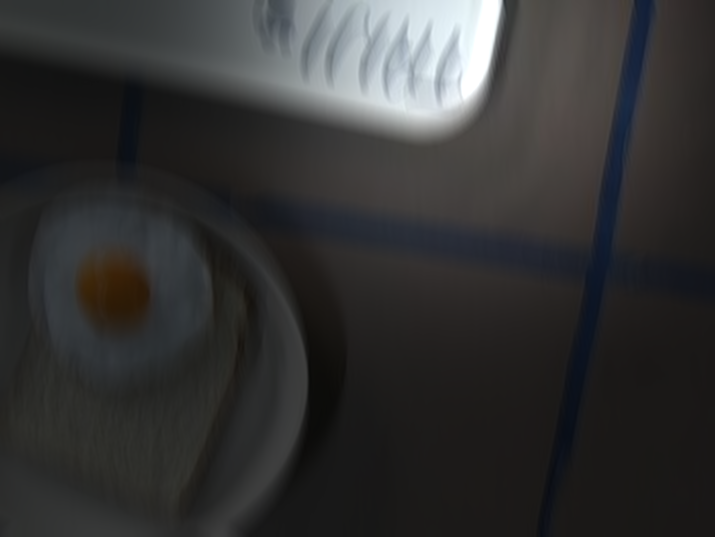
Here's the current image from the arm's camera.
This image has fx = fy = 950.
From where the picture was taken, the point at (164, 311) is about 18.7 in away.
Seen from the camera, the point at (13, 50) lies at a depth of 19.7 in.
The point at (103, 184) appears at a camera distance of 18.7 in.
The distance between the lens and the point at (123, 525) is 19.9 in.
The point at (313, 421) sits 19.7 in from the camera.
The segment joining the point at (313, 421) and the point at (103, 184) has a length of 6.2 in.
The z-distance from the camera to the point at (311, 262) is 19.3 in.
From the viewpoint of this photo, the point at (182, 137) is 19.4 in away.
